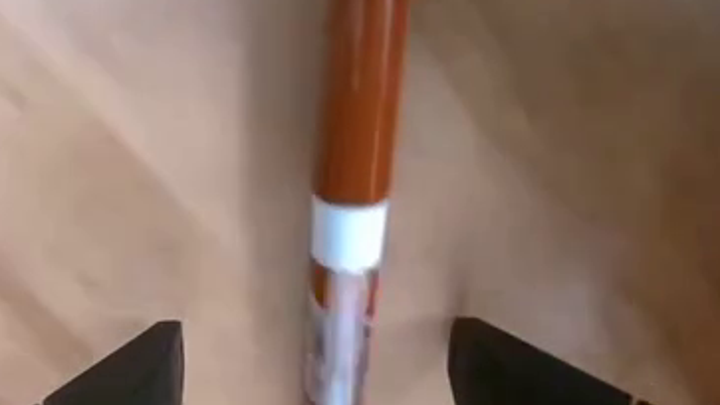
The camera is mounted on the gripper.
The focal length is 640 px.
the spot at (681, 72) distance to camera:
10.2 cm
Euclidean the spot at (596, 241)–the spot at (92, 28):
8.7 cm
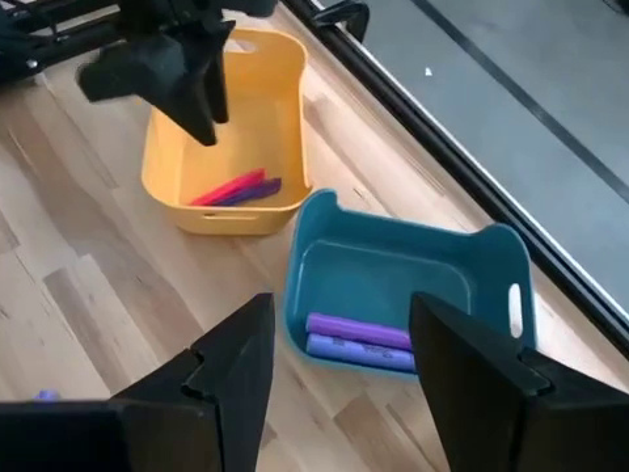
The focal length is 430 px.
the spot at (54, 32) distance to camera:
46.2 cm
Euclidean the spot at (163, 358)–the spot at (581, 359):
40.4 cm
